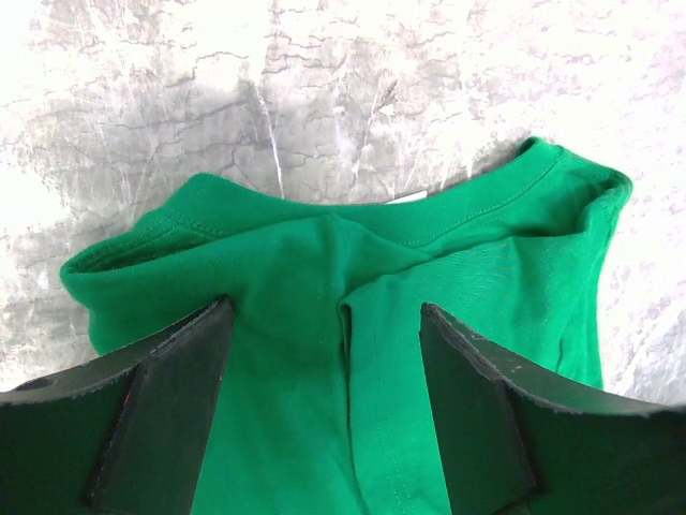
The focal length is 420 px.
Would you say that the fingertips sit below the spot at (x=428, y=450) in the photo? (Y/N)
N
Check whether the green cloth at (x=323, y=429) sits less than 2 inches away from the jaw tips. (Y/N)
N
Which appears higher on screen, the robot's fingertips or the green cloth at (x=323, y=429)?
the robot's fingertips
